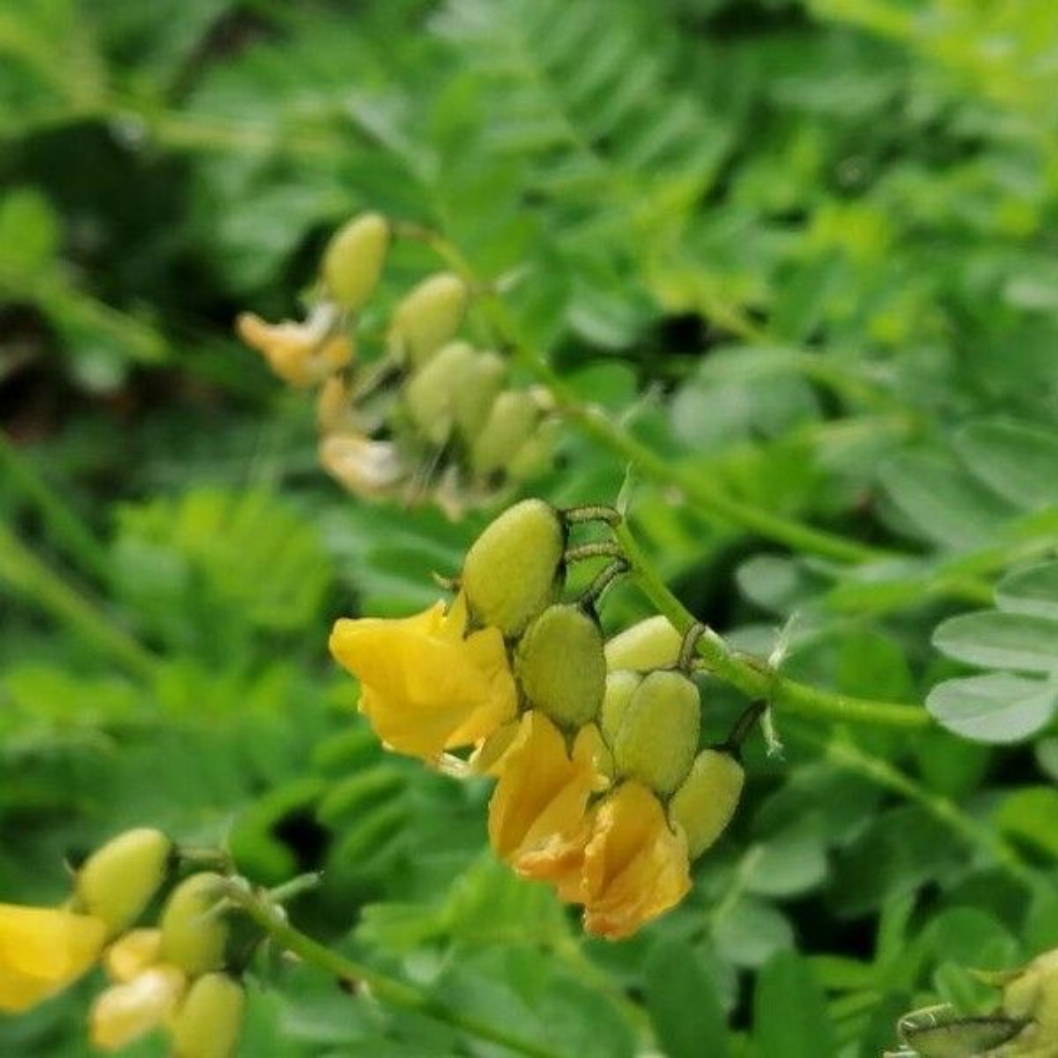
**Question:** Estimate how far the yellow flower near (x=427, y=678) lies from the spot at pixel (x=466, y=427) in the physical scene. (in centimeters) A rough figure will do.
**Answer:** roughly 9 cm

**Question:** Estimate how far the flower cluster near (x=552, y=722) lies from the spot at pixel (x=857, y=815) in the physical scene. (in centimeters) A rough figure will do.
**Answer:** roughly 8 cm

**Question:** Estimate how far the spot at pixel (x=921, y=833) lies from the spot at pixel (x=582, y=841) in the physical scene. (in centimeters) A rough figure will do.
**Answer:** roughly 8 cm

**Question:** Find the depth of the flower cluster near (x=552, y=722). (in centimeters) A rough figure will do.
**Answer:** 26 cm from the camera.

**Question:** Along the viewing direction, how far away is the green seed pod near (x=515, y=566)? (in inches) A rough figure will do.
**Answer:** That's 10 in.

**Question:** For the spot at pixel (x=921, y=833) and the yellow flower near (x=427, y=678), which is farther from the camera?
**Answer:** The spot at pixel (x=921, y=833) is further.

